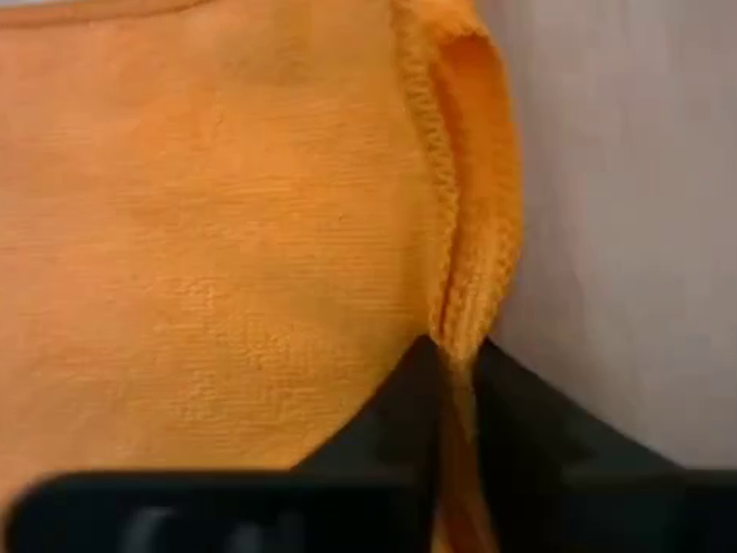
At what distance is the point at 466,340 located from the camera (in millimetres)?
100

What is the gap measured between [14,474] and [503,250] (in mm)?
120

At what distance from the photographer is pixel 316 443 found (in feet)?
0.368

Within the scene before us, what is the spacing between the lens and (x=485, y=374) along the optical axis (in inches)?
3.40

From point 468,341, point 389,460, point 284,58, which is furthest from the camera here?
point 284,58

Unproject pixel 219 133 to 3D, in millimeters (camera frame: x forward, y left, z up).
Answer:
(125, 36, 34)

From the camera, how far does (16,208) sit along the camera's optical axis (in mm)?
129

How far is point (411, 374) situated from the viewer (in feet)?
0.274

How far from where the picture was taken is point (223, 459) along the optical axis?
0.115 metres

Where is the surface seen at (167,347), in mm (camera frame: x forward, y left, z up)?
(119, 45, -16)

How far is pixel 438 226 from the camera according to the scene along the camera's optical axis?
0.112m

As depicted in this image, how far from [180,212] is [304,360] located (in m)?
0.046

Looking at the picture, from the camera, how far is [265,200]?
12.1 cm

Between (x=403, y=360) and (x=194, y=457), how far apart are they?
5.8 centimetres

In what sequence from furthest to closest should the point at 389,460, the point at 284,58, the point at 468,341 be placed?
the point at 284,58 → the point at 468,341 → the point at 389,460

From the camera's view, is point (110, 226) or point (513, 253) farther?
point (110, 226)

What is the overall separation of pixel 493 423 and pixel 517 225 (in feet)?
0.138

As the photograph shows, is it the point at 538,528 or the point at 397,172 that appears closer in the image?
the point at 538,528

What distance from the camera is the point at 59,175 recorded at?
0.424 feet

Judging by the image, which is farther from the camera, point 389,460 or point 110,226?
point 110,226

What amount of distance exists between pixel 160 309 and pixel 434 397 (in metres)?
0.073

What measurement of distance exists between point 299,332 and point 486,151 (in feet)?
0.188

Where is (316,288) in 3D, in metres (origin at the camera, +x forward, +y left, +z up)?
(0.115, 0.011, -0.003)
